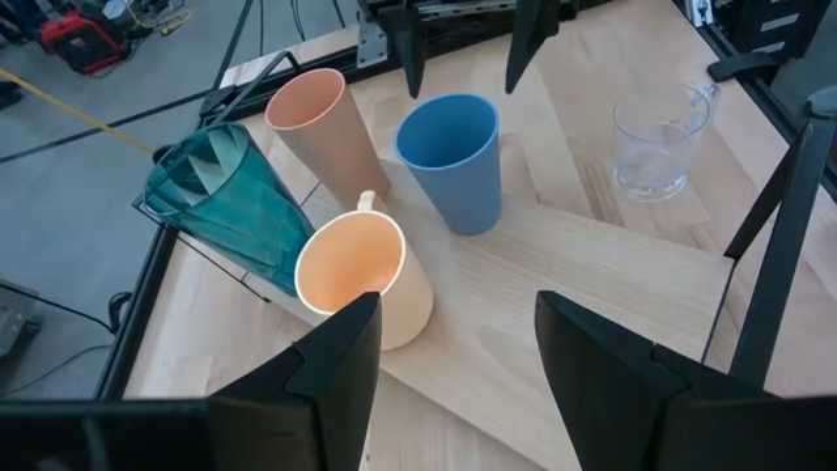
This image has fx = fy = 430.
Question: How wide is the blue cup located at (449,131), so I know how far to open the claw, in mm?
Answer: 70 mm.

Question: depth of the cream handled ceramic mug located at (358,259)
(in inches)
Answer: 13.5 in.

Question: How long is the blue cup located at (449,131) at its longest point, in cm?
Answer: 11.2 cm.

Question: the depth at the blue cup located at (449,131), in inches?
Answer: 13.9 in.

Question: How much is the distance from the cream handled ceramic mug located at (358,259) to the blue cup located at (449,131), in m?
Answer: 0.130 m.

